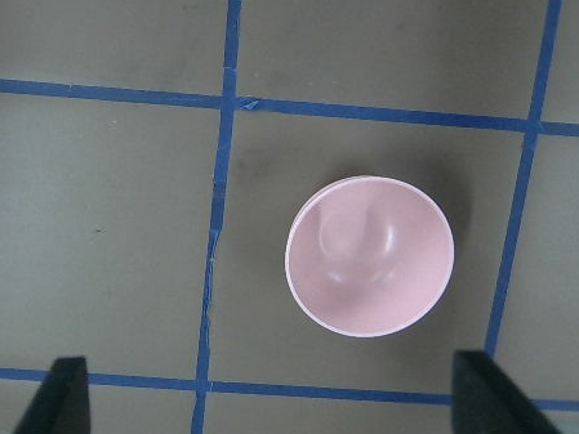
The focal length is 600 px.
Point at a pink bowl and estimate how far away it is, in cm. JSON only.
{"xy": [369, 253], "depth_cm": 47.1}
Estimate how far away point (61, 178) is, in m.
0.458
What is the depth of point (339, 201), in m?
0.462
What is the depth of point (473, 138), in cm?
46.0
